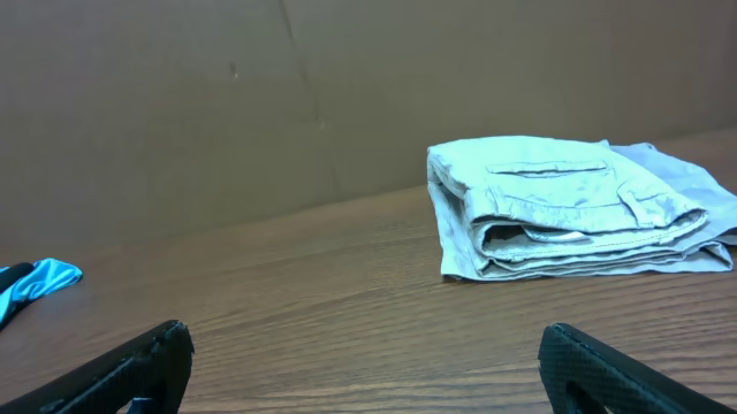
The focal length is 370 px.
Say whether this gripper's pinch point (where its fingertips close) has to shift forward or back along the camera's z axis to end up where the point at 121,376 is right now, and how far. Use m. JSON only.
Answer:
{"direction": "back", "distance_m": 0.026}

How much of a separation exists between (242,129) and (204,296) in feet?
0.89

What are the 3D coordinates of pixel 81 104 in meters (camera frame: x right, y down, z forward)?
(-0.455, -0.163, 0.592)

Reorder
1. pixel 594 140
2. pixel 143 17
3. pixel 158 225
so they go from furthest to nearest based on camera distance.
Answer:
pixel 158 225
pixel 594 140
pixel 143 17

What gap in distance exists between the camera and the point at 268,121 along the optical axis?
59.7 centimetres

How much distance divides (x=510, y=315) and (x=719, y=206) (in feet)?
0.75

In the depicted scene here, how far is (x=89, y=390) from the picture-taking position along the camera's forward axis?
6.2cm

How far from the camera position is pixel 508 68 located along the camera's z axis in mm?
556

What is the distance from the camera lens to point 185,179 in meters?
0.65

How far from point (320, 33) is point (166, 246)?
448mm

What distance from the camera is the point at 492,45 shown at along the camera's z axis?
543 mm

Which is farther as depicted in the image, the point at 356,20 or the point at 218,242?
the point at 218,242

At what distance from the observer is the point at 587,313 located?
12.42 inches

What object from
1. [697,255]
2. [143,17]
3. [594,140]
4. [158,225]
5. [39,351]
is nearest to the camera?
[697,255]

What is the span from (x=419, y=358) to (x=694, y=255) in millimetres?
271

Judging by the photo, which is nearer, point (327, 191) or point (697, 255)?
point (697, 255)

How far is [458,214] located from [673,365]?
0.818 ft

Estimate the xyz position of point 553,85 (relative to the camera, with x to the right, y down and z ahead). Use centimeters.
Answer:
(28.7, -18.3, 56.5)

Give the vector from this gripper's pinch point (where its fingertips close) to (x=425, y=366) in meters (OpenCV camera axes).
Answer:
(0.050, 0.098, 0.213)

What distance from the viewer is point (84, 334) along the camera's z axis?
47.1cm

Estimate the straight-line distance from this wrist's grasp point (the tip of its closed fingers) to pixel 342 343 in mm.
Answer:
276

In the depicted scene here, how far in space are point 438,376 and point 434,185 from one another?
0.30m

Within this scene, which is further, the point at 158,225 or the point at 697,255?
the point at 158,225

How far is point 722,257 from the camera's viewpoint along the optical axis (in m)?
0.33

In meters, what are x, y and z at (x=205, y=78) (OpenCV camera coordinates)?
(-0.244, -0.194, 0.569)

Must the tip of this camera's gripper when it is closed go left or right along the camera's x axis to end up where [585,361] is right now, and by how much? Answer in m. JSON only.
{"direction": "right", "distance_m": 0.046}

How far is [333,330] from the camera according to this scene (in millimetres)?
372
